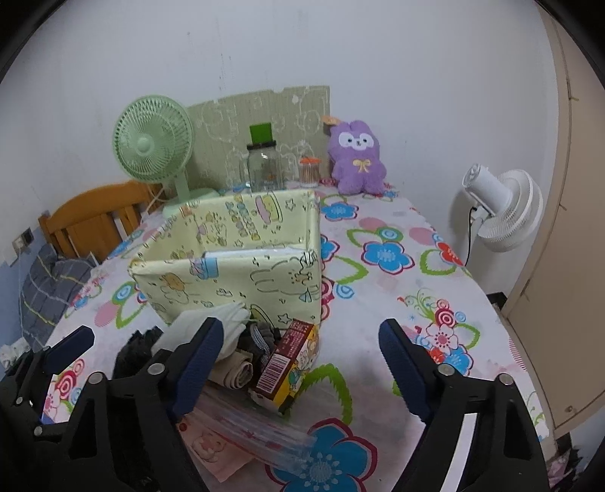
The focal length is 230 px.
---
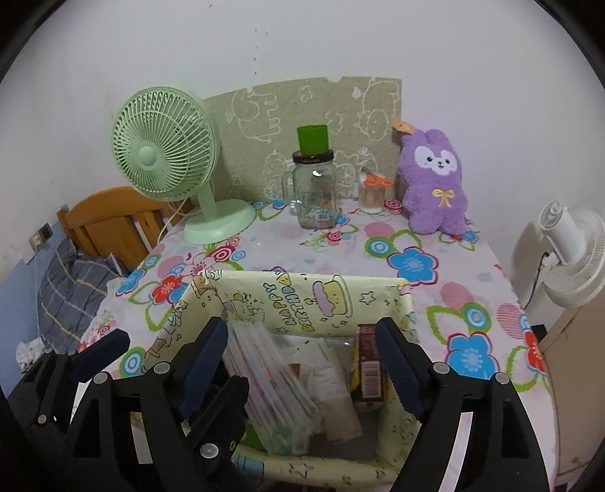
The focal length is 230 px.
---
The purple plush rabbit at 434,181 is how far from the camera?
About 13.6 inches.
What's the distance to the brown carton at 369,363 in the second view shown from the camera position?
About 6.4 inches.
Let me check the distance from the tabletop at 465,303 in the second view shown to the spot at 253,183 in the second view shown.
About 20.0 inches.
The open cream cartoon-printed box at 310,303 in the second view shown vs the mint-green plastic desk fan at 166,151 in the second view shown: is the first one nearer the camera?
Yes.
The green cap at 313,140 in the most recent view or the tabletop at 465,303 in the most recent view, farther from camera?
The green cap.
